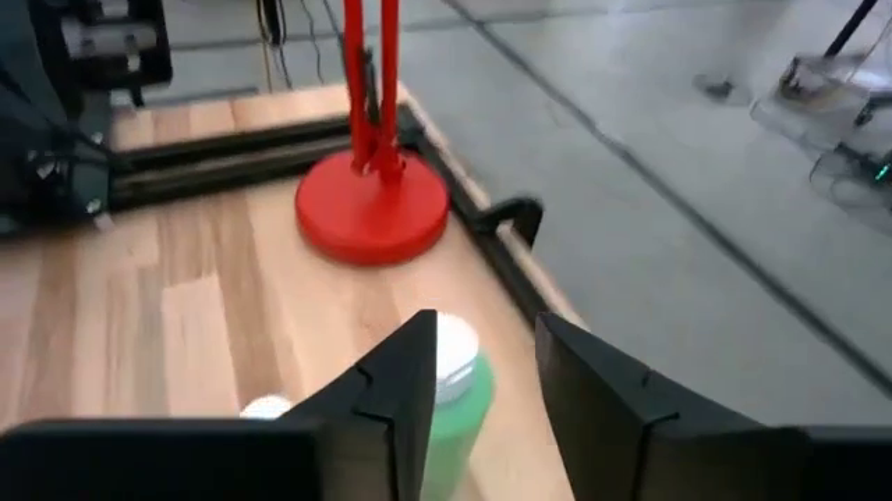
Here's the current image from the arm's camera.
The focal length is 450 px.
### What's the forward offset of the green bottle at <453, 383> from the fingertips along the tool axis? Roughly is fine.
0.05 m

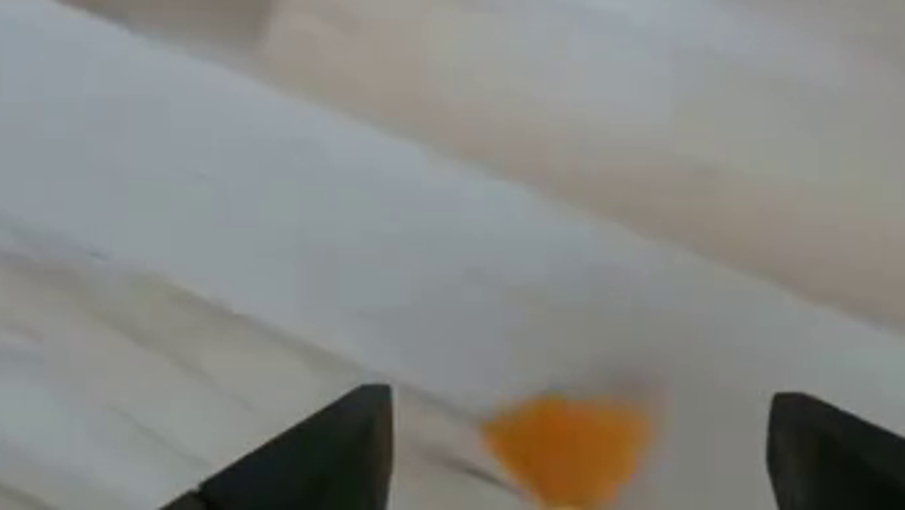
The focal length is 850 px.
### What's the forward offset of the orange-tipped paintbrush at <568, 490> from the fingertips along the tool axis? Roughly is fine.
0.04 m

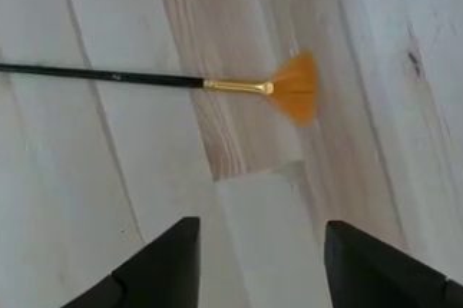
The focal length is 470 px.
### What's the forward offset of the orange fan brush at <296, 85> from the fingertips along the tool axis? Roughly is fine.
0.12 m

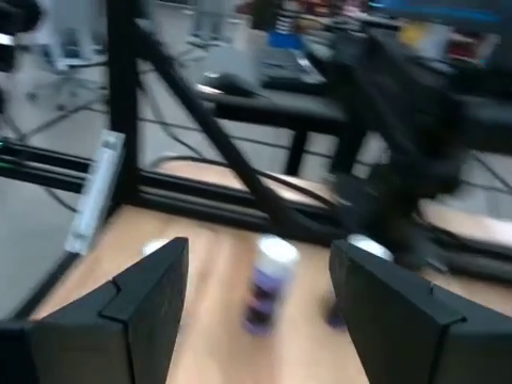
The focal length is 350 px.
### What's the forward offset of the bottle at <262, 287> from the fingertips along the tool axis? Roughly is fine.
0.16 m

